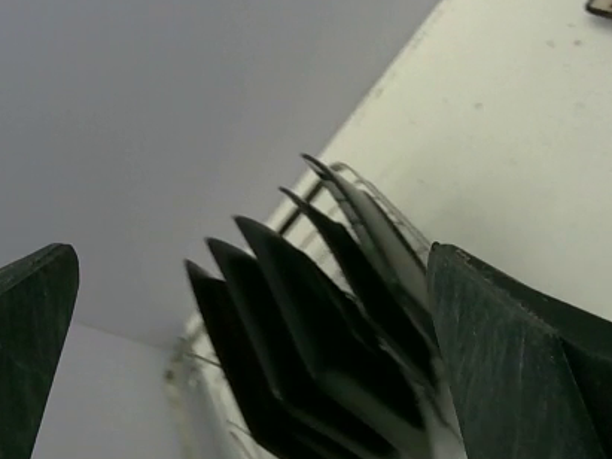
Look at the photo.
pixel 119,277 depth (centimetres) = 72.4
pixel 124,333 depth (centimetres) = 77.2
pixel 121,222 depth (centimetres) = 68.4
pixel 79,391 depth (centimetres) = 63.7
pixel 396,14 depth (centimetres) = 69.0
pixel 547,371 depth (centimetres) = 8.8
